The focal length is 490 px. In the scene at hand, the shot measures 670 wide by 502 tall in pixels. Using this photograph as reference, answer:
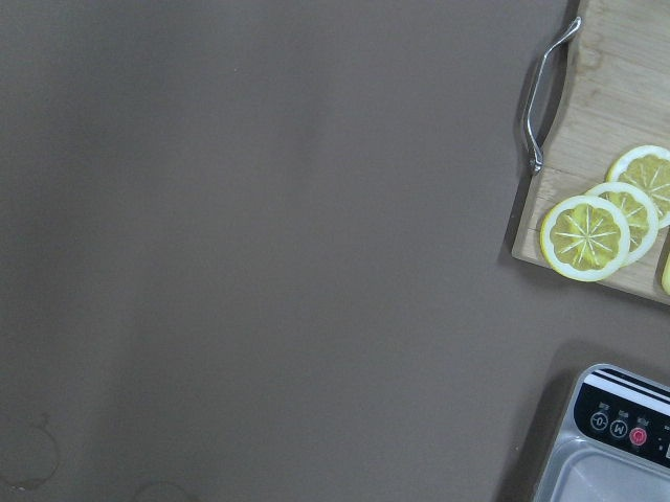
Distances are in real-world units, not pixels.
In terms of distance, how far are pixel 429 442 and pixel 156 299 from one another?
21.6 cm

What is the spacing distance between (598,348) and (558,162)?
0.450 feet

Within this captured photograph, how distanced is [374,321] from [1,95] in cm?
30.3

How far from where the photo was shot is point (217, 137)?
342 millimetres

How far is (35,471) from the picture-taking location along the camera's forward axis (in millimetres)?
330

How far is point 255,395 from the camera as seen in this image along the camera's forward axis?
33.8 centimetres

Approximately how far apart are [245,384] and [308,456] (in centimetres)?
6.7

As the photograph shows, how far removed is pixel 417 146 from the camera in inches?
13.70

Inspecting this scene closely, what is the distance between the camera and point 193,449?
336 mm

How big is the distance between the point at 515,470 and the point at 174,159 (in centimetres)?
32.6

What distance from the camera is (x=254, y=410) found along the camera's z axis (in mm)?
338

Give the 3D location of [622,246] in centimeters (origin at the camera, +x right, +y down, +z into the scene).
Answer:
(19.3, -0.5, 32.7)

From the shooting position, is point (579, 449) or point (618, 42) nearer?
point (579, 449)

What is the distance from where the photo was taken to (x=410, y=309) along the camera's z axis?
0.34 m

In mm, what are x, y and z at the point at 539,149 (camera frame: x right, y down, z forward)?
(143, -74, 342)

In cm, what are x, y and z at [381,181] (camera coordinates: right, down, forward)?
(3.3, -5.2, 34.6)

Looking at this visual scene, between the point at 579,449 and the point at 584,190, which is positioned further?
the point at 584,190

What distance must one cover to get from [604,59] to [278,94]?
0.23 meters

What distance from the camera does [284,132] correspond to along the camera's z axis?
34.4 centimetres

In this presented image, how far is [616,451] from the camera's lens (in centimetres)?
32.1
